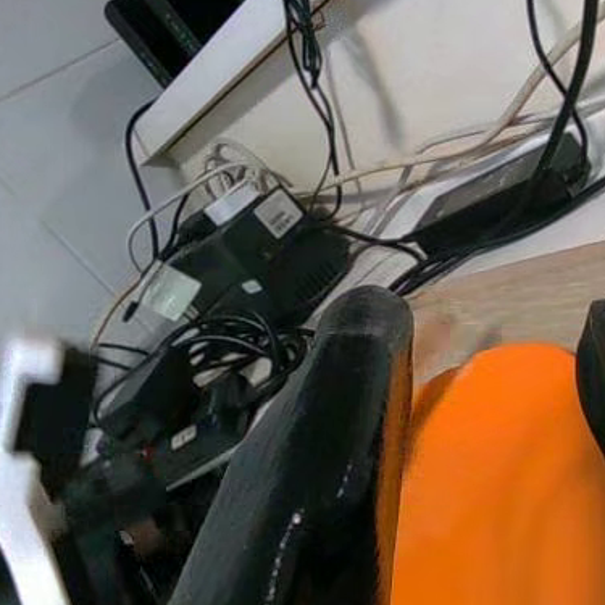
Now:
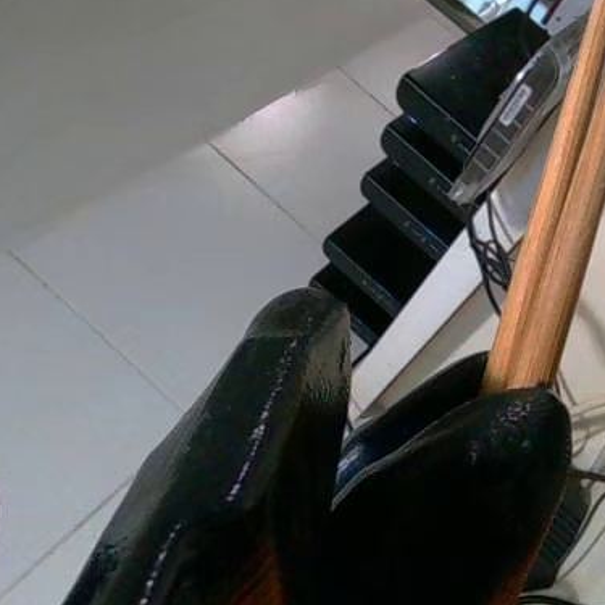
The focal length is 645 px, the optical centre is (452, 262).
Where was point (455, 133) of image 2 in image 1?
out of view
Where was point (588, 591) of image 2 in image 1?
hidden
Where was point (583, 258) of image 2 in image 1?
moved
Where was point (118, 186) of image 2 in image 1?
out of view
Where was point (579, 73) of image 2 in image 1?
out of view
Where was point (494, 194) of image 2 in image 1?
out of view
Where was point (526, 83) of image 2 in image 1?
out of view
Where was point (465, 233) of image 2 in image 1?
out of view
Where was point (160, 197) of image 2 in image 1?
out of view
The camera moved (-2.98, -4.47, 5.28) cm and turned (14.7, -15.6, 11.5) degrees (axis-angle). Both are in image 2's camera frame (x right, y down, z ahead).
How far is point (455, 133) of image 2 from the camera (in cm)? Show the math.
In image 1: out of view, so can't triangulate
Estimated depth ≈ 48.8 cm
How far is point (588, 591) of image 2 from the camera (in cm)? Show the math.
In image 1: hidden, so can't triangulate
Estimated depth ≈ 45.5 cm
